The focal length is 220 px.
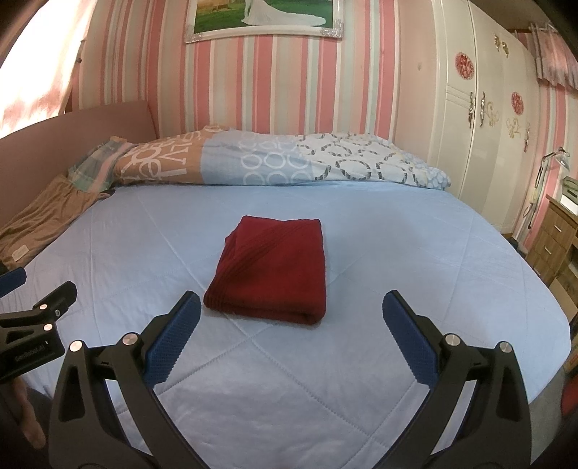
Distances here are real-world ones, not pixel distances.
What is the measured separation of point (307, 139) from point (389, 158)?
0.458 m

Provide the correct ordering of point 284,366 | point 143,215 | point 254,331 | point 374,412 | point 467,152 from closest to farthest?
point 374,412, point 284,366, point 254,331, point 143,215, point 467,152

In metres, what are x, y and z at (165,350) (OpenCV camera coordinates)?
(-0.049, 0.047, 0.069)

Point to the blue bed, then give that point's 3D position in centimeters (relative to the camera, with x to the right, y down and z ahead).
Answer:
(397, 252), at (28.8, 5.8, 54.4)

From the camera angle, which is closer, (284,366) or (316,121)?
(284,366)

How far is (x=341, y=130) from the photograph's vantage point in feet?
5.703

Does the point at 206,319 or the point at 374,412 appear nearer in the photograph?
the point at 374,412

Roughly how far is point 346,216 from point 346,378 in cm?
53.1

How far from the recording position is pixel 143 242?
54.5 centimetres

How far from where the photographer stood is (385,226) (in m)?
0.669

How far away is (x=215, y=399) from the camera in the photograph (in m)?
0.229

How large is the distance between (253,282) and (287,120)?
1664mm

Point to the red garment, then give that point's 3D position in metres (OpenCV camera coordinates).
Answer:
(269, 269), at (-0.037, 0.071, 0.407)

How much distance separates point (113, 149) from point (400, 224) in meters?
1.618

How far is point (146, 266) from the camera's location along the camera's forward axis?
1.499 feet

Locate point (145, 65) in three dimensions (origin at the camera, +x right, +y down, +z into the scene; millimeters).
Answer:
(-1353, -1550, 1317)

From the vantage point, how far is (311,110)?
1656 millimetres

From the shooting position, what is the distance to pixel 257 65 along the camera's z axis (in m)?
1.443

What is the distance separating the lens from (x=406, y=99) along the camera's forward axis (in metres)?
1.403
